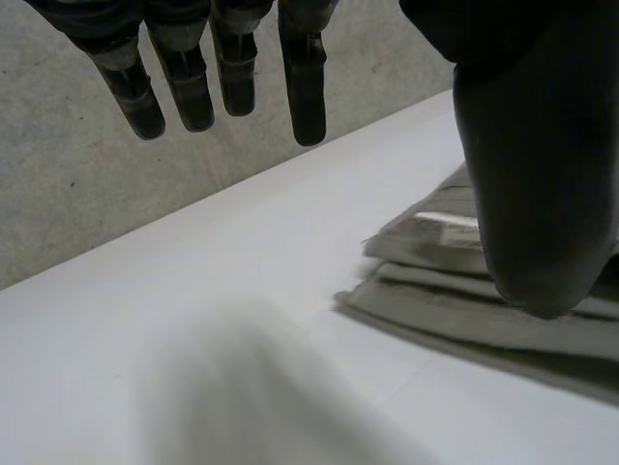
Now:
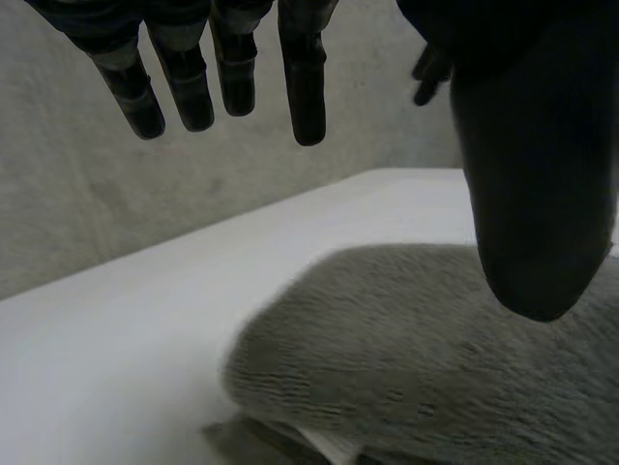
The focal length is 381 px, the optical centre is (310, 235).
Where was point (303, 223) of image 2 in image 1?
[394, 141]
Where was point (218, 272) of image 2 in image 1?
[329, 185]
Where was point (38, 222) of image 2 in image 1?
[165, 157]
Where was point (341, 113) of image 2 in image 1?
[417, 31]
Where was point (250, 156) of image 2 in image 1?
[334, 83]
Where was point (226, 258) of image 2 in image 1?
[331, 175]
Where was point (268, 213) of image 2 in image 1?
[355, 137]
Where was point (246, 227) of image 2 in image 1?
[338, 150]
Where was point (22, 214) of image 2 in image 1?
[153, 150]
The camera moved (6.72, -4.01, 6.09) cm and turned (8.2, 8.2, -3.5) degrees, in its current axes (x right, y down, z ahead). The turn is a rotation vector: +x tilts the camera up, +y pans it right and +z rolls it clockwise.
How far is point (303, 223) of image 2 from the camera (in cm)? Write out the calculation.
In image 1: (394, 141)
Lens distortion: small
Corrected for the turn = (394, 141) rotated by (-8.2, -8.2, 3.5) degrees = (341, 202)
Parallax in x = 341 - 303 = 38 px
Pixels from centre = 341 - 310 = 31 px
Depth = (focal length × move right - pixels from centre × move ahead) / parallax = (381 × 6.72 - 31 × 6.09) / 38 = (2560.32 - 188.79) / 38 = 2371.53 / 38 = 62.4 cm
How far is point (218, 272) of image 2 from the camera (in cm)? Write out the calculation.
In image 1: (329, 185)
Lens distortion: small
Corrected for the turn = (329, 185) rotated by (-8.2, -8.2, 3.5) degrees = (276, 239)
Parallax in x = 276 - 218 = 58 px
Pixels from centre = 276 - 310 = -34 px
Depth = (focal length × move right - pixels from centre × move ahead) / parallax = (381 × 6.72 - (-34) × 6.09) / 58 = (2560.32 - (-207.06)) / 58 = 2767.38 / 58 = 47.7 cm
